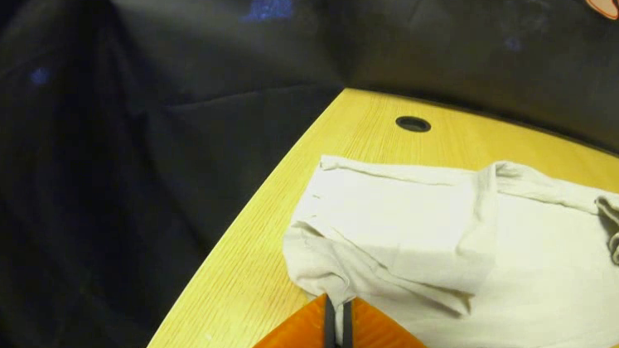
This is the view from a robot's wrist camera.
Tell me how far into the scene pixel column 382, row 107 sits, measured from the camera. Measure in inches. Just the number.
17.4
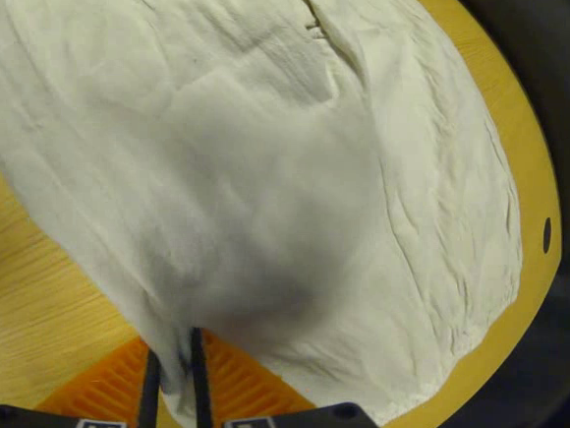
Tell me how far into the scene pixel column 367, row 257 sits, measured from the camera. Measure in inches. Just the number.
6.4
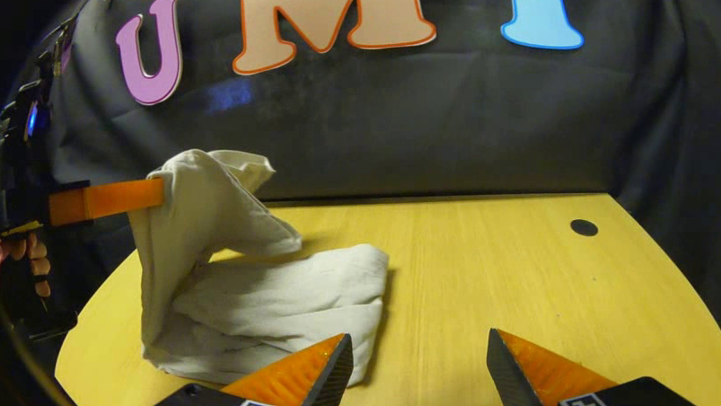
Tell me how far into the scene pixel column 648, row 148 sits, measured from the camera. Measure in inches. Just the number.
14.1
